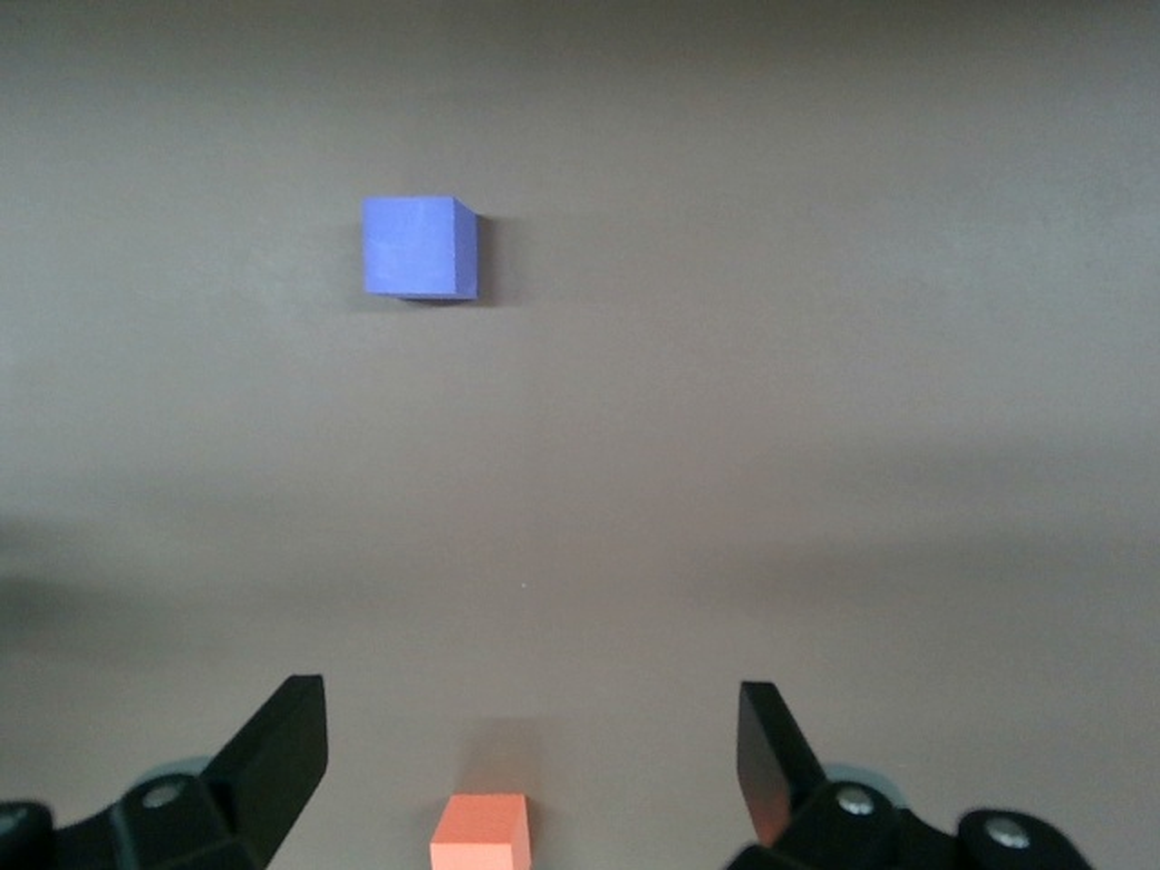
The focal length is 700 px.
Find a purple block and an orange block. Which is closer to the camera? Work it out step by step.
Purple block: at (419, 249), depth ≈ 44.4 cm
Orange block: at (483, 836), depth ≈ 52.0 cm
Depths: 44.4 < 52.0
Closer to the camera: purple block
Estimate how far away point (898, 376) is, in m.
0.49
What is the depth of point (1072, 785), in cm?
52.6
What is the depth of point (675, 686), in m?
0.54
